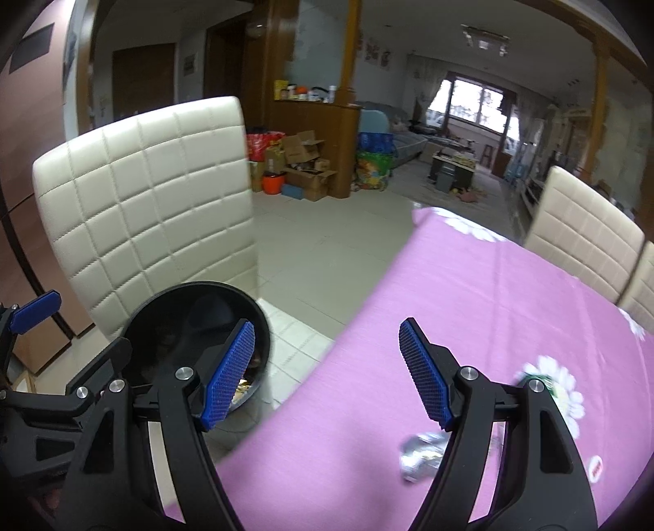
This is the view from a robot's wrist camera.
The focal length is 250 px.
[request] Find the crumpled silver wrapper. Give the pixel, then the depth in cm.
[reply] (x=421, y=456), 14.3 centimetres
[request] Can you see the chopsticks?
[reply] No.
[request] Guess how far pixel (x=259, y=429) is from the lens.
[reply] I'd say 16.4 centimetres.
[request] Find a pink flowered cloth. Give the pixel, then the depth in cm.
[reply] (x=470, y=311), 27.1 centimetres
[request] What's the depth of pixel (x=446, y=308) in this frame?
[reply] Around 27.5 centimetres.
